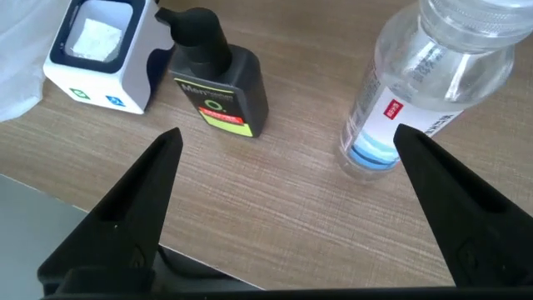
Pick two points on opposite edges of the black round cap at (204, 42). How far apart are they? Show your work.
Real size ≈ 2.9 cm
Edge pixels: (181, 51), (223, 35)
Size in pixels = √((223 − 181)² + (51 − 35)²) = 45 px
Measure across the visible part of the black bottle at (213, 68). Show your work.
Real size ≈ 5.9 cm
Edge pixels: (184, 91), (241, 47)
Size in pixels = √((241 − 184)² + (91 − 47)²) = 72 px
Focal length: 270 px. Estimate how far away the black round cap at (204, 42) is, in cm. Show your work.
Distance from the camera = focal length × real size ÷ size in pixels = 270 × 2.9 ÷ 45 = 17.4 cm
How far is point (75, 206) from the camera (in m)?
0.280
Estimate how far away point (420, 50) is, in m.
0.107
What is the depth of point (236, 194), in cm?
26.9
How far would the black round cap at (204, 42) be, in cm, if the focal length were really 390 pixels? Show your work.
Distance from the camera = focal length × real size ÷ size in pixels = 390 × 2.9 ÷ 45 = 25.1 cm
